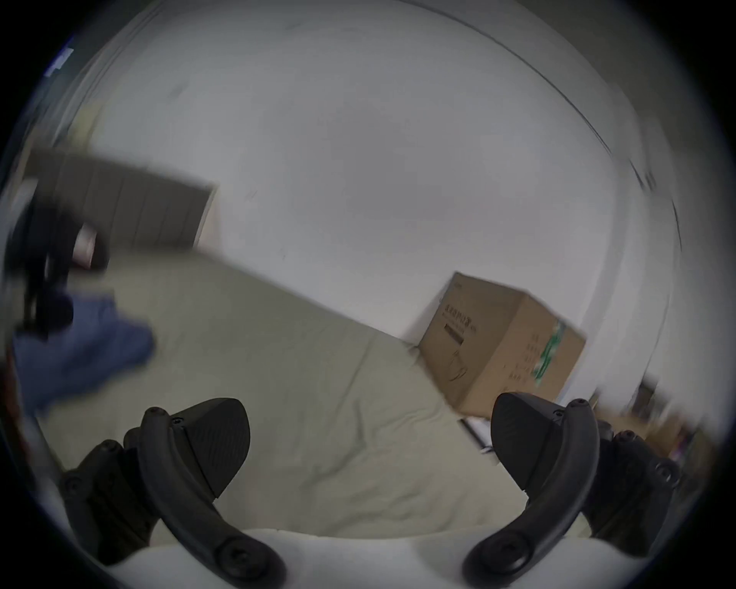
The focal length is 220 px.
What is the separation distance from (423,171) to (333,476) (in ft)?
4.280

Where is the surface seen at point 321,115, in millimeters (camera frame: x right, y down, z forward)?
(-262, -1026, 956)

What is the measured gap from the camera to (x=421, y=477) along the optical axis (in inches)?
13.21

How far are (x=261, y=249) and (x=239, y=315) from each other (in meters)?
0.587

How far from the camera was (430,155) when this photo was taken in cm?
103.2

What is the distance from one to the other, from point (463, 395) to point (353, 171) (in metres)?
1.156

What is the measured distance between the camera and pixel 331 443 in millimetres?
359

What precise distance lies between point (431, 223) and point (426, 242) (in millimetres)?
109

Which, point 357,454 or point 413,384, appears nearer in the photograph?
point 357,454

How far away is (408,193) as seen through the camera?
108.0 centimetres

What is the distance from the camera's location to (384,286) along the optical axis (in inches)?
46.64

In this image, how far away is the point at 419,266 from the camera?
1.169 meters

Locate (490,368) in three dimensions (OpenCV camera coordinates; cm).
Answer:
(41.4, 24.7, 63.6)

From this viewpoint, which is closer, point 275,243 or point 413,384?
point 413,384

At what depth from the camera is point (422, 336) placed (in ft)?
4.129

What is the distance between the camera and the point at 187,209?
833mm

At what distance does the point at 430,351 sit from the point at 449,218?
0.733 m

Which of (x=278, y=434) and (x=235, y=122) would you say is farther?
(x=235, y=122)

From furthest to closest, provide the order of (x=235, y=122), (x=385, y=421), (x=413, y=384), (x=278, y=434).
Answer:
(x=235, y=122) → (x=413, y=384) → (x=385, y=421) → (x=278, y=434)

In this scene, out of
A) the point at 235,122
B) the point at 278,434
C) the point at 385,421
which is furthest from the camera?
the point at 235,122

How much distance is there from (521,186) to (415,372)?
1.307 meters

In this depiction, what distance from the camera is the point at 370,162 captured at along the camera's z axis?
103.5 centimetres

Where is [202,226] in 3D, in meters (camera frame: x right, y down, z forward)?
(-0.996, -0.415, 1.034)
